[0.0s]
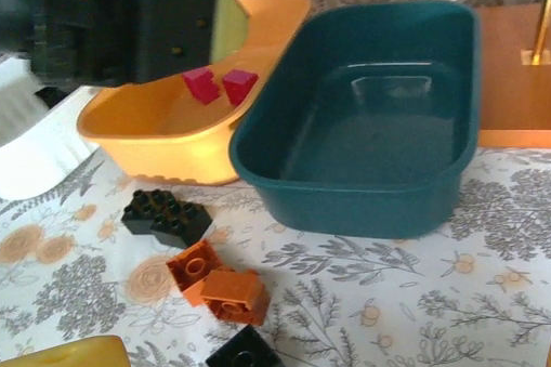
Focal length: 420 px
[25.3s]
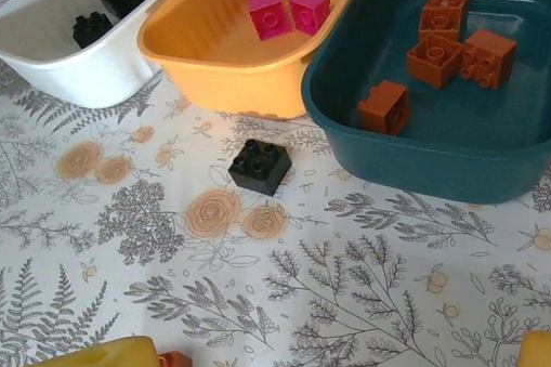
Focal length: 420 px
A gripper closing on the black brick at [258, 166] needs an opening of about 3.5 cm.
